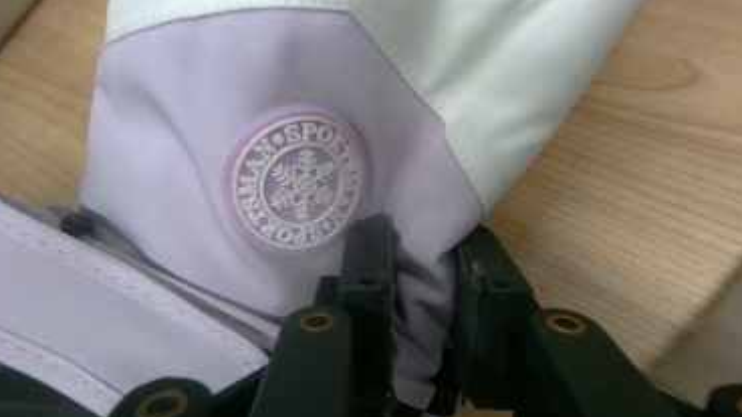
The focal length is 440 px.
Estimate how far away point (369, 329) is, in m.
0.076
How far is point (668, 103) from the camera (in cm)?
12.8
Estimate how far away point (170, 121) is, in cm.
8.3
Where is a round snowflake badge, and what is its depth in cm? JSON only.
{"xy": [295, 180], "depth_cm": 8.6}
